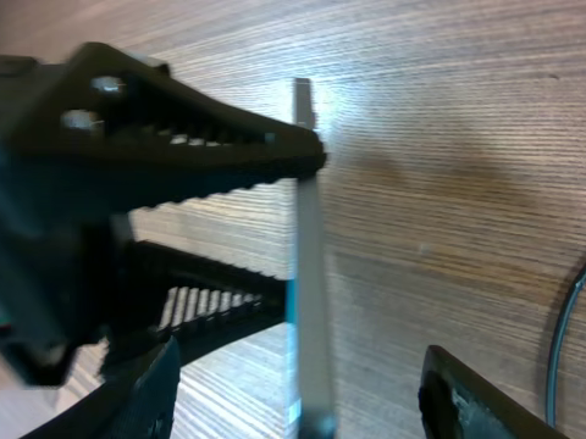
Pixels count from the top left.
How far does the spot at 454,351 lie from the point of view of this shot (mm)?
about 203 millimeters
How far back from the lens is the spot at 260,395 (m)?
about 0.280 meters
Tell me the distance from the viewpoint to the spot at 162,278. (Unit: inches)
about 6.9 inches
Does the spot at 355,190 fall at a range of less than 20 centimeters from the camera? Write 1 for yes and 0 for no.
0
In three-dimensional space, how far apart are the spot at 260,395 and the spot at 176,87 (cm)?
about 23.1 centimeters
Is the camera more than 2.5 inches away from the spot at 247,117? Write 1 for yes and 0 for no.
1
